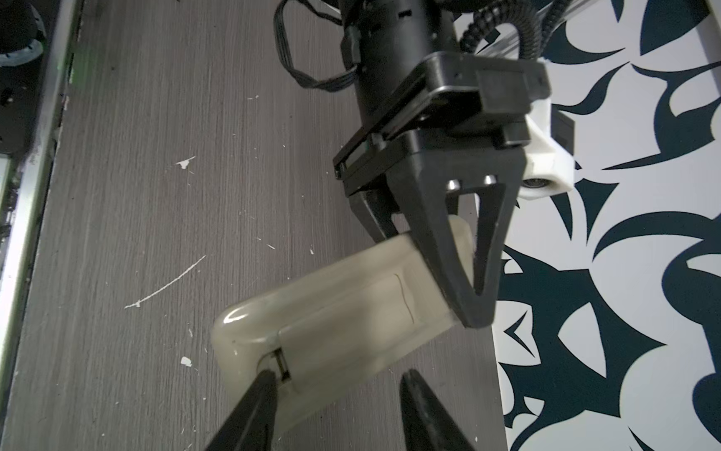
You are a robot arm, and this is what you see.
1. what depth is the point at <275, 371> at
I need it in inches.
4.0 inches
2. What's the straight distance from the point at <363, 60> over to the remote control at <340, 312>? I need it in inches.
4.5 inches
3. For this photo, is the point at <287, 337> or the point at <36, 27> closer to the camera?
the point at <287, 337>
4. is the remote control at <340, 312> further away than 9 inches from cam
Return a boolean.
false
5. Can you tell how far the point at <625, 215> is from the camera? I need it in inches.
20.6 inches
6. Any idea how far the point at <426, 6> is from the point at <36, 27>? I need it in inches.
12.7 inches
